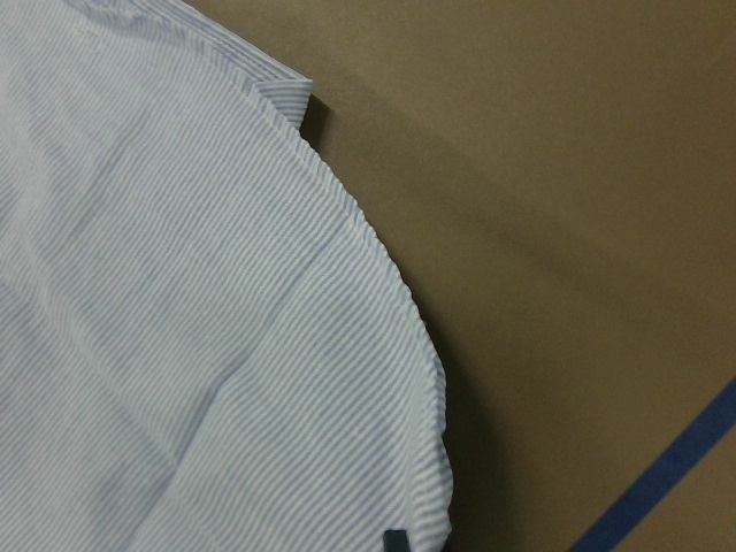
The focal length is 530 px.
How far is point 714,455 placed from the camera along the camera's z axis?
0.180m

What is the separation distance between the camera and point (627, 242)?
0.190 m

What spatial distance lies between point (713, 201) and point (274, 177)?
0.161m

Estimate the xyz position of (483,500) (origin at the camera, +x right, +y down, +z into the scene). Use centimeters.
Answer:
(4.2, 8.4, 19.7)

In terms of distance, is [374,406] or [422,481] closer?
[422,481]

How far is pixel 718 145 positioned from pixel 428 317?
11.9 centimetres

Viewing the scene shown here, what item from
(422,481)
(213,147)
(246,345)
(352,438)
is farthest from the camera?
(213,147)

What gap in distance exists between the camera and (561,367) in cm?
19.3

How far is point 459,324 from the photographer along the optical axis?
0.665 feet

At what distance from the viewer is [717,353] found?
0.595 feet

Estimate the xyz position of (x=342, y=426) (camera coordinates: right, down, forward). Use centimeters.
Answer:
(-0.9, 5.2, 18.0)

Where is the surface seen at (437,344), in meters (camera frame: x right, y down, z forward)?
(0.026, 0.027, 0.204)

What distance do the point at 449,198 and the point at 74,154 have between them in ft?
0.547

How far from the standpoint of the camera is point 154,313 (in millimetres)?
216

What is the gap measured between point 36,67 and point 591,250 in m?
0.262

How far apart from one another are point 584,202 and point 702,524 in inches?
4.62

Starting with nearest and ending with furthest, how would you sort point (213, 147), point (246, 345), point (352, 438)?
1. point (352, 438)
2. point (246, 345)
3. point (213, 147)

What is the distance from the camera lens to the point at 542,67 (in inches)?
7.94

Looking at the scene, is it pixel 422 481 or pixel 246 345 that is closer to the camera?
pixel 422 481

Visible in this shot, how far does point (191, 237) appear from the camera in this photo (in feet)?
0.712

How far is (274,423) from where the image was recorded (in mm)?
190

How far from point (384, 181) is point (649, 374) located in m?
0.120

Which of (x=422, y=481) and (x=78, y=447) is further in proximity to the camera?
(x=78, y=447)
